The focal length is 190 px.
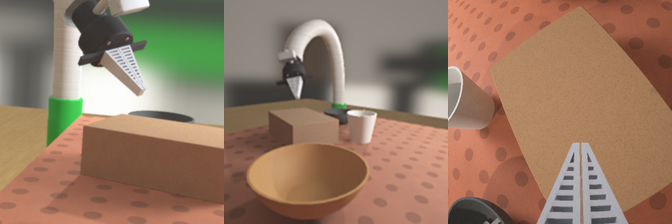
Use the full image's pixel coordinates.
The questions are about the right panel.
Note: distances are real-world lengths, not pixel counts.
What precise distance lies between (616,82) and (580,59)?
1.64 inches

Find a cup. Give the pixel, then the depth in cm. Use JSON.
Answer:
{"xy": [468, 105], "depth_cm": 22.0}

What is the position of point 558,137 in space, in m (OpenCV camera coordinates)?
(-0.002, 0.022, 0.163)

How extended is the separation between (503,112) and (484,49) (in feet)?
0.468

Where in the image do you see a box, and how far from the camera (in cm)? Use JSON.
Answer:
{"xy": [593, 107], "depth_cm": 15.9}

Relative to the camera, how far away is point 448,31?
1.342 feet

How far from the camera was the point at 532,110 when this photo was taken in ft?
0.584

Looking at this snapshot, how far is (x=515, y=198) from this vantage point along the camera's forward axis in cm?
23.4

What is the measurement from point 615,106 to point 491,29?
30.7 cm

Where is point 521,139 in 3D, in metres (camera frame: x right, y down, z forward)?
(-0.036, 0.026, 0.174)

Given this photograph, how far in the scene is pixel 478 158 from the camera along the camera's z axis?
271mm

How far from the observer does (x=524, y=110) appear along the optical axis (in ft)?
0.595

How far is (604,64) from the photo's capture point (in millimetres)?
165

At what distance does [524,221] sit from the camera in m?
0.222

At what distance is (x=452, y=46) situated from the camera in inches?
14.96
